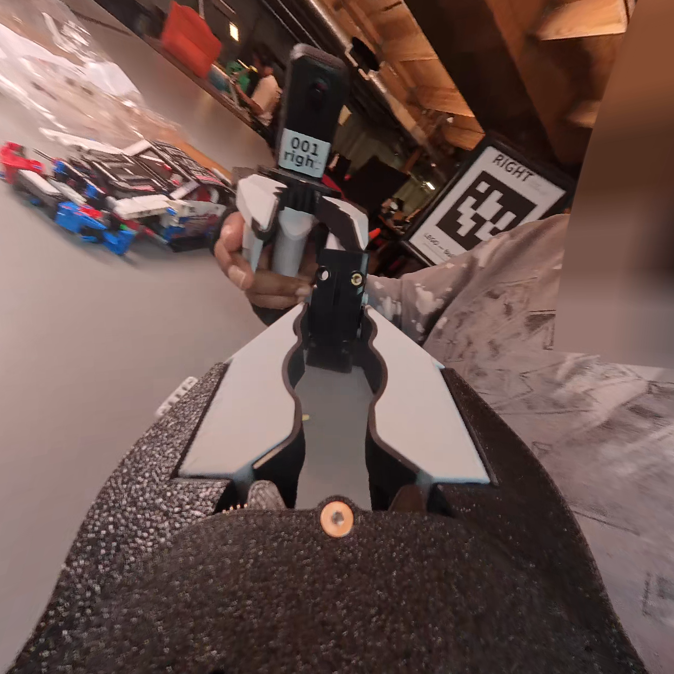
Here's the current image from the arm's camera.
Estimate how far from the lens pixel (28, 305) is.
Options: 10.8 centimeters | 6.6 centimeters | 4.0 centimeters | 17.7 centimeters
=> 17.7 centimeters
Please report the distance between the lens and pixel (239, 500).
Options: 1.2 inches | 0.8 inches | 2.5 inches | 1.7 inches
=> 2.5 inches
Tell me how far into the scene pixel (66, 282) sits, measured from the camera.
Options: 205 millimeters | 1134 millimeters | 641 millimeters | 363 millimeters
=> 205 millimeters
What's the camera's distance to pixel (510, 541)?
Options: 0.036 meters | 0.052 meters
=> 0.052 meters
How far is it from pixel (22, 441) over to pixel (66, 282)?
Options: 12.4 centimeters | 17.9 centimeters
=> 12.4 centimeters
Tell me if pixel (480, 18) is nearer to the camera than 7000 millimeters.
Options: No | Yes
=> Yes
